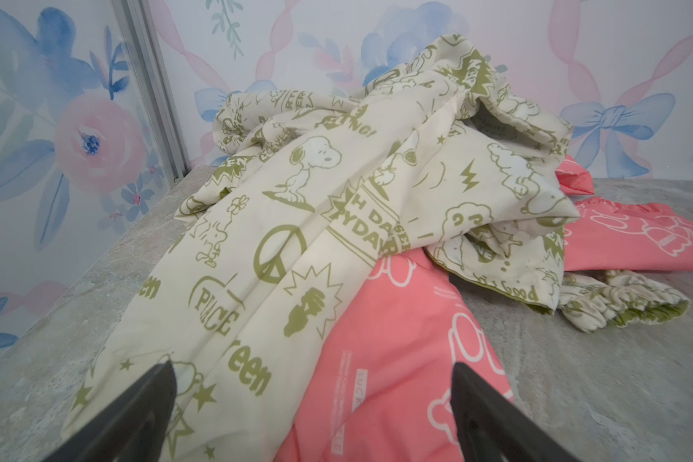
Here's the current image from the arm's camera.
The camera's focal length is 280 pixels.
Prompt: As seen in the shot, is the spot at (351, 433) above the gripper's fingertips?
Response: no

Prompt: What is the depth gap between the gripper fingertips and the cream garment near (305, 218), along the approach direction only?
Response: 2.9 in

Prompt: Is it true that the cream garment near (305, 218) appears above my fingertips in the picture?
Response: yes

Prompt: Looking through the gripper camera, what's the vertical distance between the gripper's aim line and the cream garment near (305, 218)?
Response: up: 0.7 in

